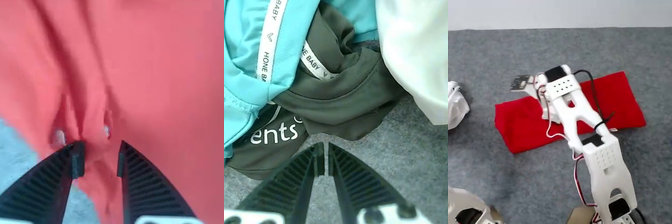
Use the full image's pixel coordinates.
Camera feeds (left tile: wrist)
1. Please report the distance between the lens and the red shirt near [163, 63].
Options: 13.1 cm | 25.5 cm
13.1 cm
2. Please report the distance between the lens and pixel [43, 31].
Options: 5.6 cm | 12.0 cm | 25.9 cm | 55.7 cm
12.0 cm
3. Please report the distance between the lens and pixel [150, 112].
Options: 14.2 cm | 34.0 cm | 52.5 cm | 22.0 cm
14.2 cm
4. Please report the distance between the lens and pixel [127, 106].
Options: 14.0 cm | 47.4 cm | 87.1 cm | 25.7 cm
14.0 cm
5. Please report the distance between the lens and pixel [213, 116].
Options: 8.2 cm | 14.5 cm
14.5 cm
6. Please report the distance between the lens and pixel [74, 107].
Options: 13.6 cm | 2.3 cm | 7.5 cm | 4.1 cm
13.6 cm
